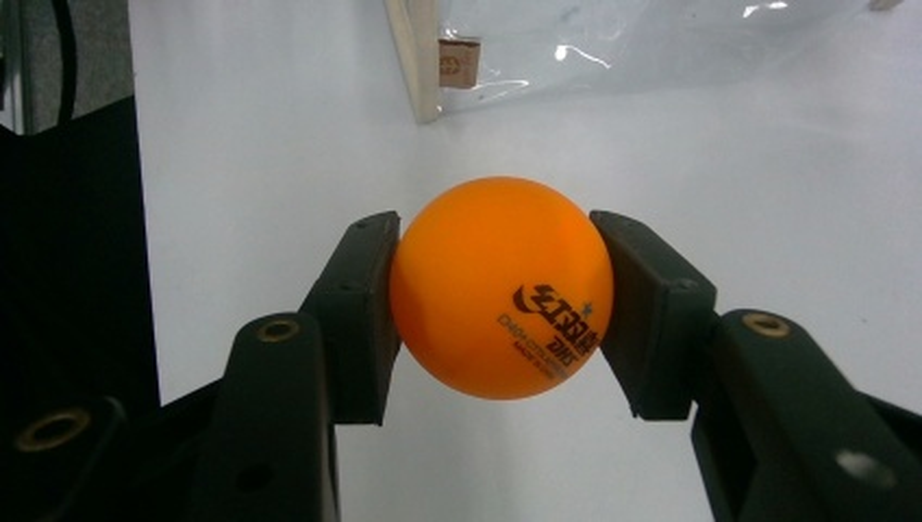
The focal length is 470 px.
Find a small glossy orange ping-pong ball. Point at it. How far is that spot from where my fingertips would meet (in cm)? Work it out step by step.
Where the fingertips would meet: at (497, 288), depth ≈ 11.2 cm
Small glossy orange ping-pong ball: at (501, 290), depth ≈ 8.3 cm
Forward = object depth - fingertip depth = 8.3 - 11.2 = -2.9 cm
Right of the fingertips ≈ -0.2 cm
Down from the fingertips ≈ -0.1 cm
Straight-line distance = √(forward² + right² + down²) = √((-2.9)² + (-0.2)² + (-0.1)²) = 2.9 cm
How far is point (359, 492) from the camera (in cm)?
23.4
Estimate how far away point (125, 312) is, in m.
0.371
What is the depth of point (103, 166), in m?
0.392
